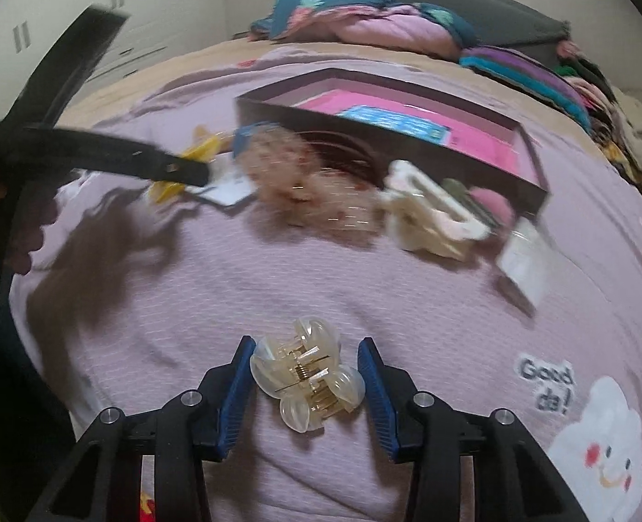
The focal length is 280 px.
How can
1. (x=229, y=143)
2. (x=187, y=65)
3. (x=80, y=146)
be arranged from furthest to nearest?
1. (x=187, y=65)
2. (x=229, y=143)
3. (x=80, y=146)

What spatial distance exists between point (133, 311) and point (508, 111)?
26.93 inches

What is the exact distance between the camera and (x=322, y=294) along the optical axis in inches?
5.58

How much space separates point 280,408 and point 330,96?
1.313 feet

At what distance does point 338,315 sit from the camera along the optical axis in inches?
5.27

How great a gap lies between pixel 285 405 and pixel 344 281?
0.070 metres

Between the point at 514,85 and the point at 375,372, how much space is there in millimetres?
1252

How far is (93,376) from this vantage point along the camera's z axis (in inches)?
4.50

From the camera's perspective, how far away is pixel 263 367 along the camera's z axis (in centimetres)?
10.2

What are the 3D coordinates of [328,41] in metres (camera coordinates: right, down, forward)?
(0.050, -1.065, 1.068)

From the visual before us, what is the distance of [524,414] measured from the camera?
96mm

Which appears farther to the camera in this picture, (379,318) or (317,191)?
(317,191)

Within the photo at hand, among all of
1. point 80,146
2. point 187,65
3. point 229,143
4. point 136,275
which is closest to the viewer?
point 80,146

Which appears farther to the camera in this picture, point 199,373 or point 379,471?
point 199,373

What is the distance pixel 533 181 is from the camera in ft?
0.660

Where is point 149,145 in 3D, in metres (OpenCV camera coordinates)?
(-0.097, -0.068, 0.131)

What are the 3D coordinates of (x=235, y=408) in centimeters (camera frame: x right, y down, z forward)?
(-2.6, 4.6, 7.7)

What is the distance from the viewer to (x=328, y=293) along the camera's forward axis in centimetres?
14.2

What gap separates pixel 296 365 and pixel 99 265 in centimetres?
15.2

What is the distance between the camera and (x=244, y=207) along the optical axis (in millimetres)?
185

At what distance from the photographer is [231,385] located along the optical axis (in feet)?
0.270

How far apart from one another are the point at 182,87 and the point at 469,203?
476 mm

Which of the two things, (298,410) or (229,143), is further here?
(229,143)
